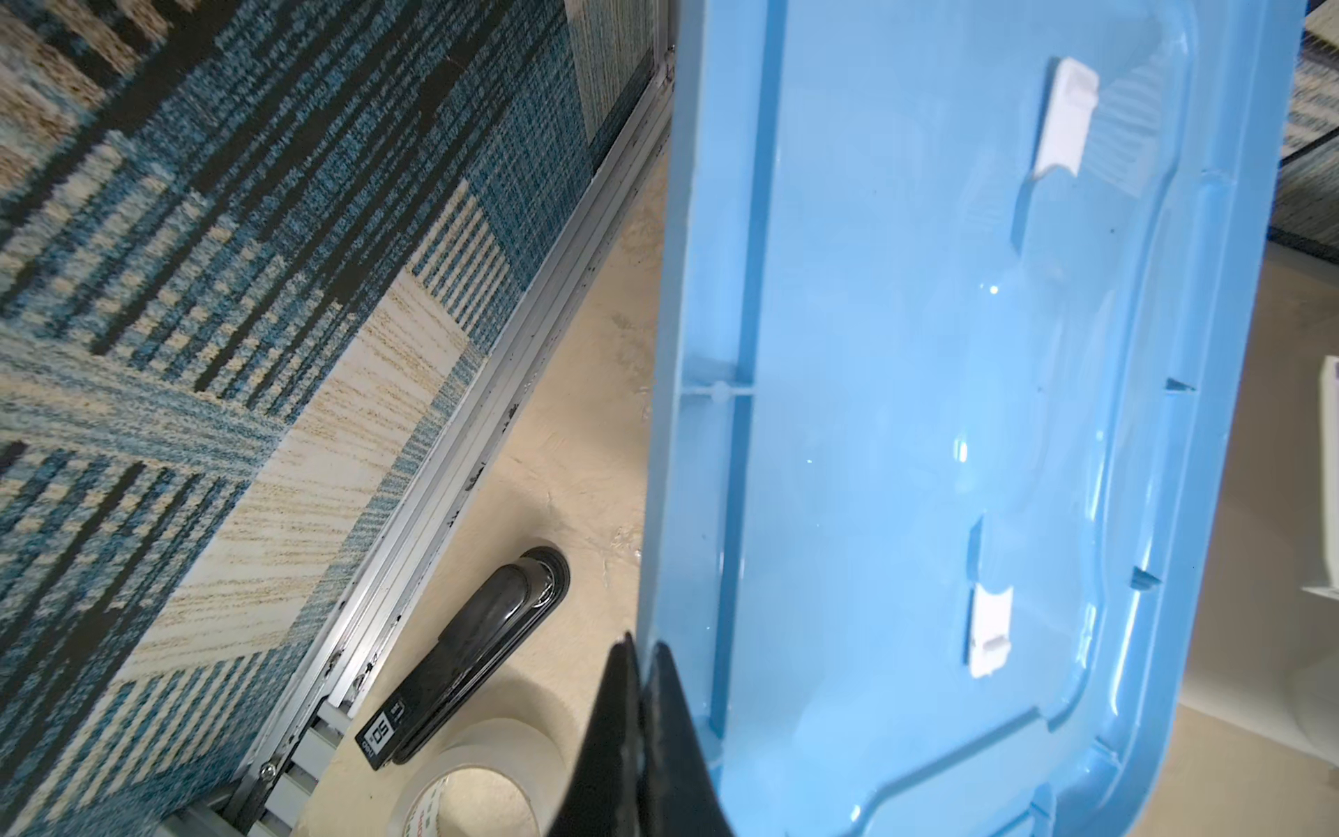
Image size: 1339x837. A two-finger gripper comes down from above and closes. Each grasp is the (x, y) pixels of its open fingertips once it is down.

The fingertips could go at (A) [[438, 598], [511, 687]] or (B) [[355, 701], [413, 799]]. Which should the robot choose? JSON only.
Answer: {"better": "A", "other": "off_balance"}

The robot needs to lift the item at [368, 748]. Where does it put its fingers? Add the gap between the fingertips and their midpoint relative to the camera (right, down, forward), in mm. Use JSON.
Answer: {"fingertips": [[435, 621], [493, 684]], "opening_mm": 53, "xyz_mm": [-114, 148, 299]}

